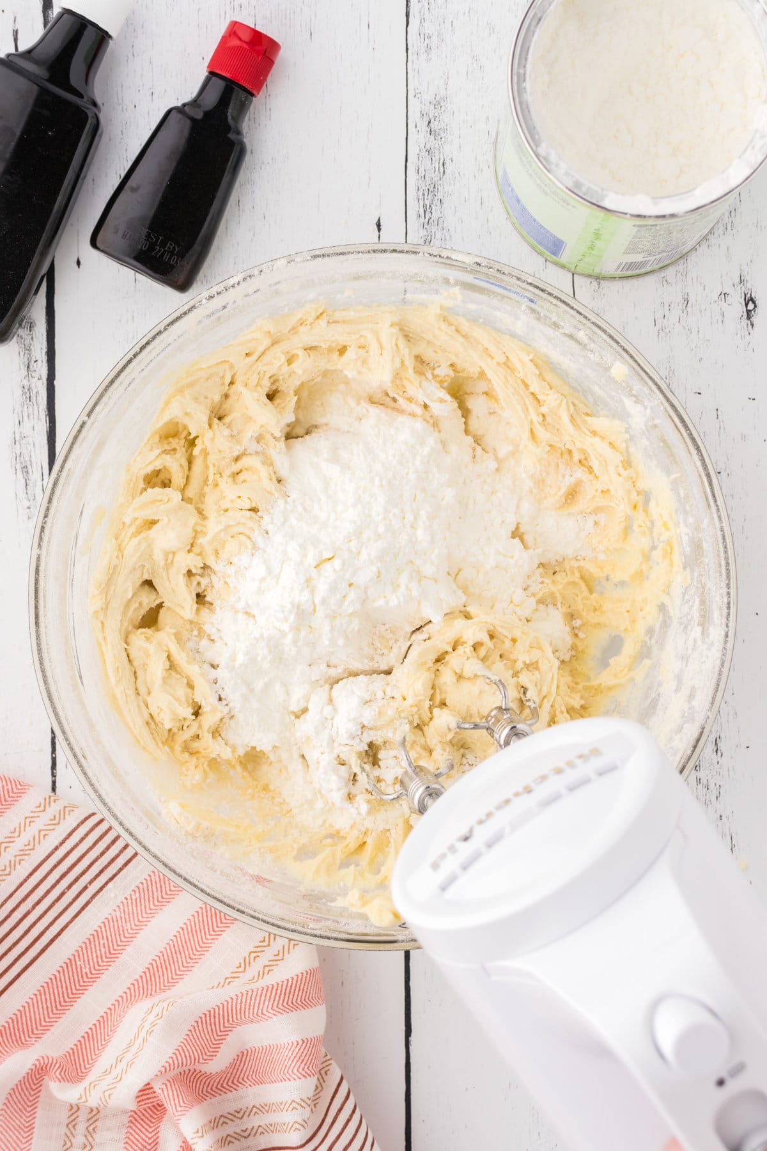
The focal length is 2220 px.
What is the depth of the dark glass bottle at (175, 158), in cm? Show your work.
Endpoints: (255, 28), (134, 272)
Real size: about 10.5 cm
Apparent size = sqrt((255 - 134)^2 + (272 - 28)^2) = 272 px
Depth = focal length * real size / apparent size = 2220 * 10.5 / 272 = 85.7 cm
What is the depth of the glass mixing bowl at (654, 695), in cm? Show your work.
Endpoints: (30, 594), (735, 594)
Real size: about 27.2 cm
Apparent size = 735 - 30 = 705 px
Depth = focal length * real size / apparent size = 2220 * 27.2 / 705 = 85.7 cm
